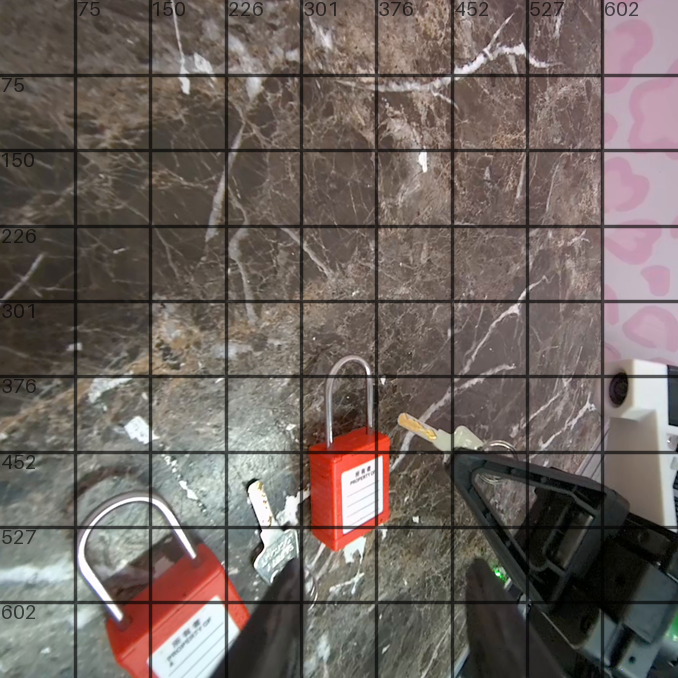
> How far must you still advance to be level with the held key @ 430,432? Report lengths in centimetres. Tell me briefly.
Approx. 12.3cm.
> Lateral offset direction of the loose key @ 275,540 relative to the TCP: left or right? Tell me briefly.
Left, that's it.
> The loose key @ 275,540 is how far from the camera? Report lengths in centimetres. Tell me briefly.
18.8cm from the camera.
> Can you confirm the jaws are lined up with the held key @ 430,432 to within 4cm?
No.
